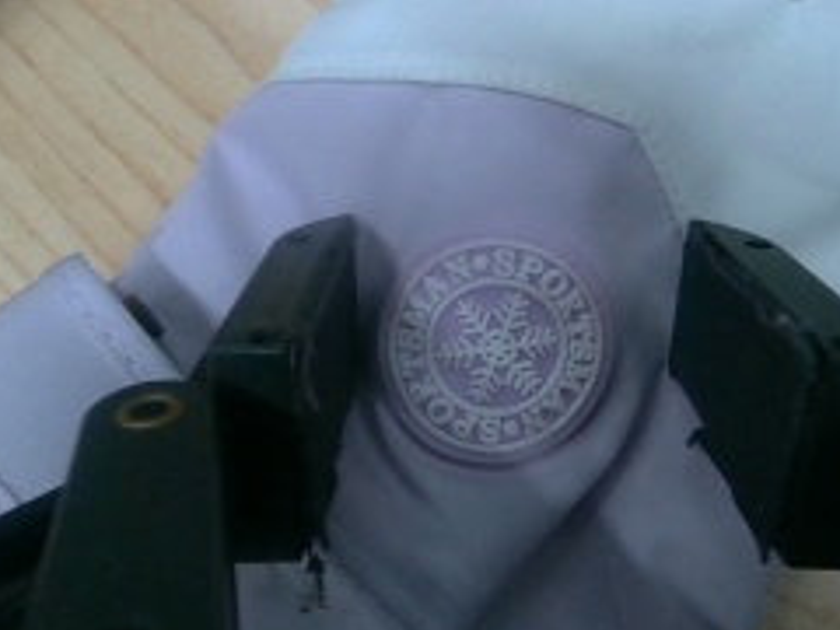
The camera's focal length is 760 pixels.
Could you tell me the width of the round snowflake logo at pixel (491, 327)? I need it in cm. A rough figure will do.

3cm

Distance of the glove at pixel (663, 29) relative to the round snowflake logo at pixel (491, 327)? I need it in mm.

54mm

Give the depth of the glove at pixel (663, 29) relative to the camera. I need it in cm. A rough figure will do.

12cm

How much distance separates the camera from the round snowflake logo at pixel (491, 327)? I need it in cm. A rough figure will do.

10cm

